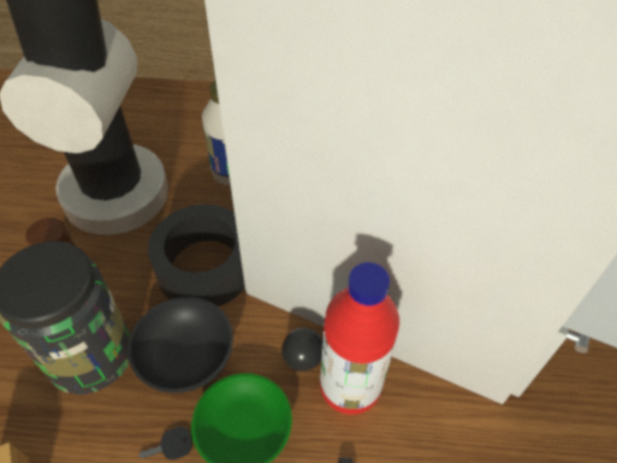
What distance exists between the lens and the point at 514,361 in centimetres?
49.8

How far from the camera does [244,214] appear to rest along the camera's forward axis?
0.519m

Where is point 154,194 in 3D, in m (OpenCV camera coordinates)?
(-0.182, -0.044, 0.680)

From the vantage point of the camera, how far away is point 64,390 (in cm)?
55.8

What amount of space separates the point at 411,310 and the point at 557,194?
0.202m

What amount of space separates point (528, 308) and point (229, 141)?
26.6 cm

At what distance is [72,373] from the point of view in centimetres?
52.3

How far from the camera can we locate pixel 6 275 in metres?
0.475

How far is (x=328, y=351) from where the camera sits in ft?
1.574

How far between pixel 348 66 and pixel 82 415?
1.380 feet

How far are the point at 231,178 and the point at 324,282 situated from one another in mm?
136

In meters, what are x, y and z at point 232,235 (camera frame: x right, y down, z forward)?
(-0.084, 0.004, 0.639)

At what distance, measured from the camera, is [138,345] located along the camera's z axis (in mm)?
577

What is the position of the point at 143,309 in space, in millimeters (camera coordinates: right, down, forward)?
(-178, 84, 623)

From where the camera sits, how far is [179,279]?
0.590 metres

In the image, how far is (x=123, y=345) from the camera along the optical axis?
55.7cm
